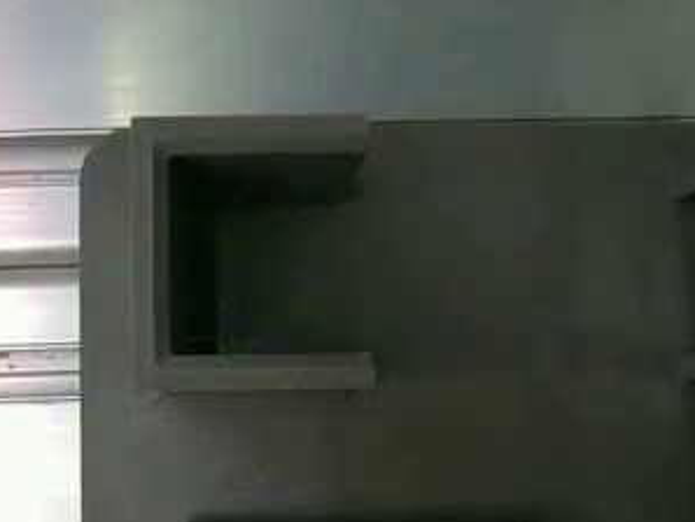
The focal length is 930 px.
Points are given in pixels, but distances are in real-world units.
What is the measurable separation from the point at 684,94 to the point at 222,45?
88mm

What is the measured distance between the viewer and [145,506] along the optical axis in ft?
0.518

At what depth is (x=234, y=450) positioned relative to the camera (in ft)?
0.527

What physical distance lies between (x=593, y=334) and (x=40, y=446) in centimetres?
10.2

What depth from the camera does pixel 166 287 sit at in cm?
12.6

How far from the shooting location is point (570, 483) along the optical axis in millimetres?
166

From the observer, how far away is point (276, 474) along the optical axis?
0.161 metres

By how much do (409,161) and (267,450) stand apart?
0.058 metres

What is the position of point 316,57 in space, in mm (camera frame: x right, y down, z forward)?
(-6, -38, 175)

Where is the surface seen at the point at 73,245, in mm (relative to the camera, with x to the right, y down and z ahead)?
(-51, -3, 168)

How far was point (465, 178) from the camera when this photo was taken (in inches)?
6.72

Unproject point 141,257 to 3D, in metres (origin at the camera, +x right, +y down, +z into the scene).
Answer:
(-0.028, 0.000, 0.125)

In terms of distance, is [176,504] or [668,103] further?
[668,103]

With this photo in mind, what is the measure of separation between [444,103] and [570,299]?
4.3 centimetres

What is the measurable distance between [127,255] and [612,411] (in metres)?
0.091

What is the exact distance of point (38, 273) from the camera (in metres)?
0.167

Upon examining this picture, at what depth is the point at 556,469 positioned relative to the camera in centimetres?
16.6

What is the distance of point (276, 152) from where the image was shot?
0.428ft

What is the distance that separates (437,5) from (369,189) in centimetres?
3.9
